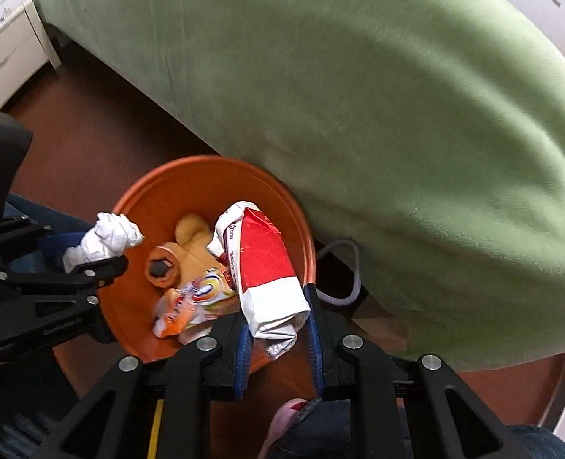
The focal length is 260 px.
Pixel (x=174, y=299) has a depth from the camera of 0.271 metres.
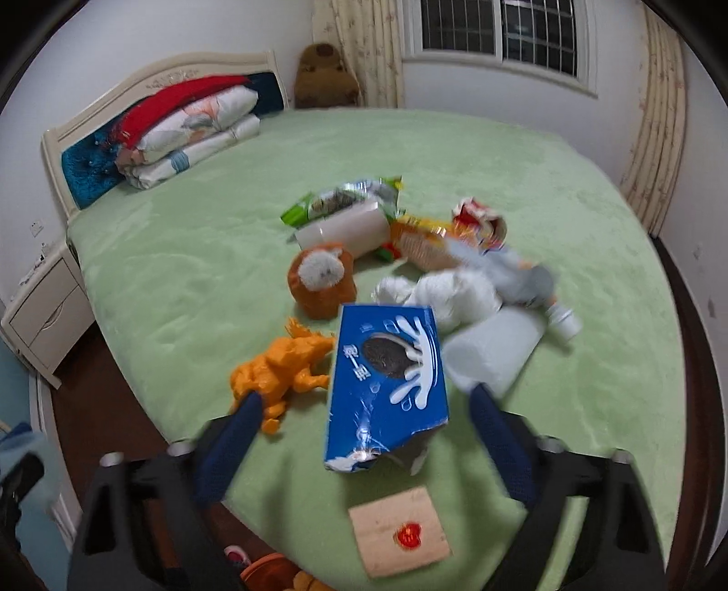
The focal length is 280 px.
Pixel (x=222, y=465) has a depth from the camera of 0.070 metres.
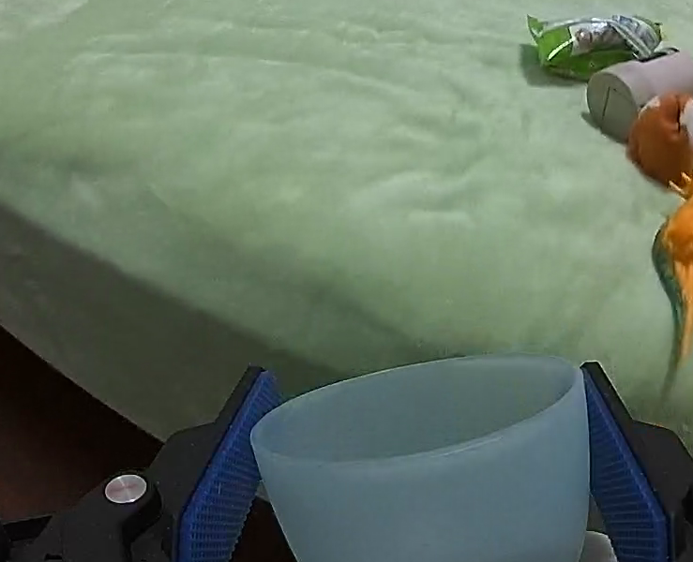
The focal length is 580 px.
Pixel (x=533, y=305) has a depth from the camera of 0.240 metres.
